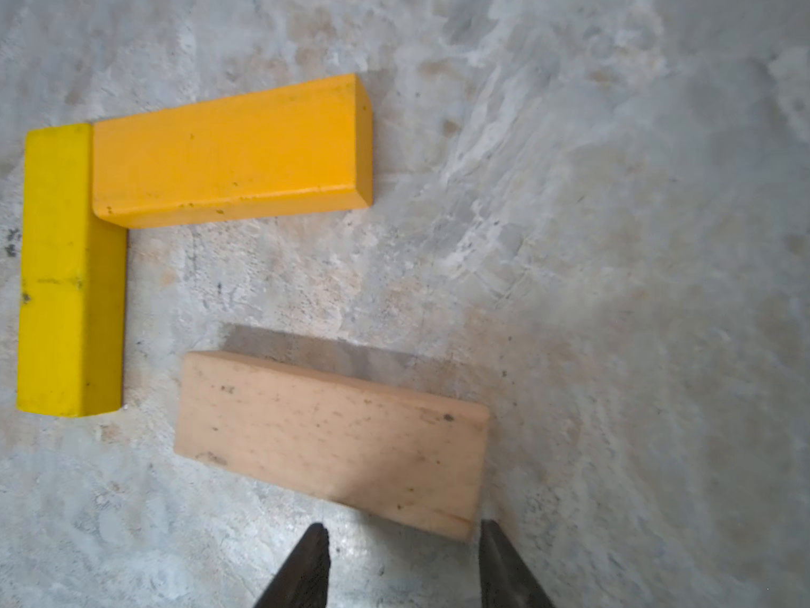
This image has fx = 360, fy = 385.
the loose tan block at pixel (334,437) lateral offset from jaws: Left 1.8 centimetres.
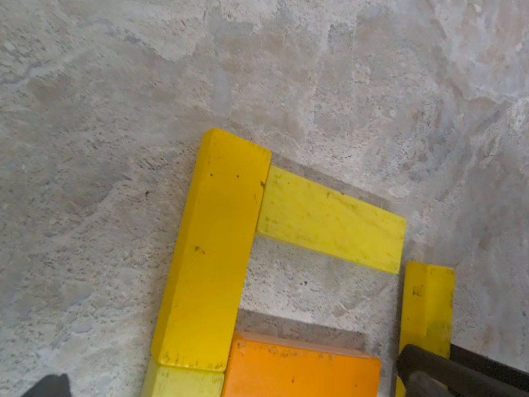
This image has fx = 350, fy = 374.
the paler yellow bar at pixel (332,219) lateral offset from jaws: Right 4.5 centimetres.
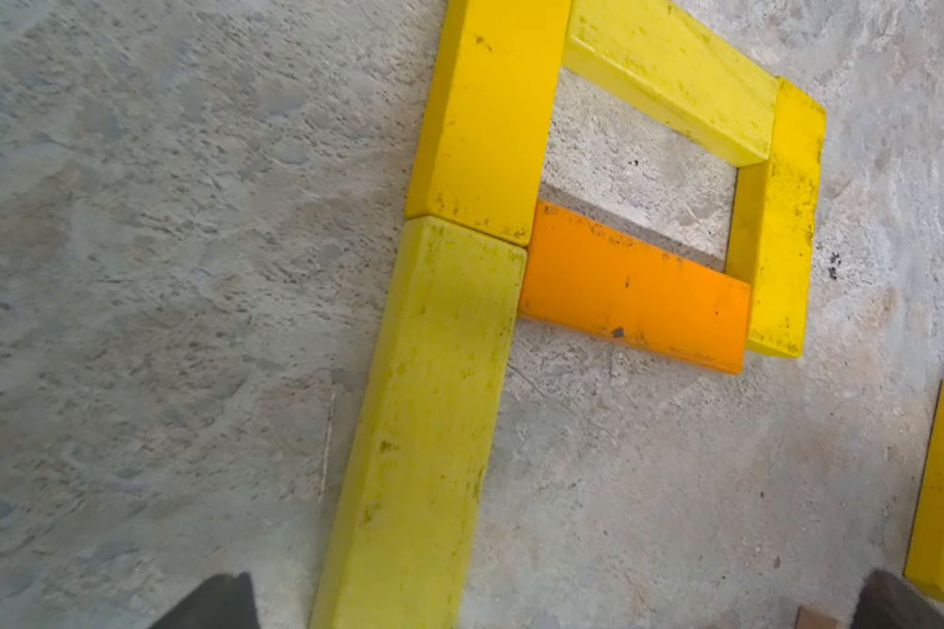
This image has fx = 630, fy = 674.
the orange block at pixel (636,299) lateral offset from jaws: Right 2.3 centimetres.
